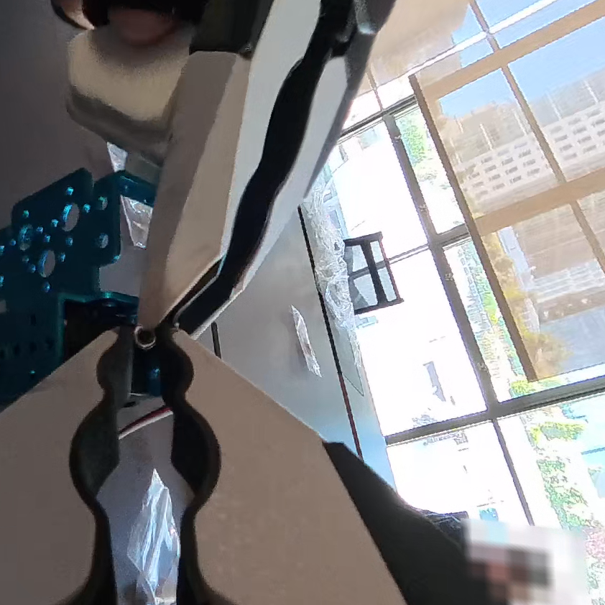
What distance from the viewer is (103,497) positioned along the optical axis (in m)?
0.184

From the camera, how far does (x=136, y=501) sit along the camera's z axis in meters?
0.203

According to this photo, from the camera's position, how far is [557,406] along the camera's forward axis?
3.623 meters

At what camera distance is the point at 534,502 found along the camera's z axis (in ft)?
11.289

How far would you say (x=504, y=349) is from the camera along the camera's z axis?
3859 millimetres

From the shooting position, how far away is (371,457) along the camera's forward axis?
65.0 centimetres

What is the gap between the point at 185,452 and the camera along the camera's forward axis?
100 millimetres
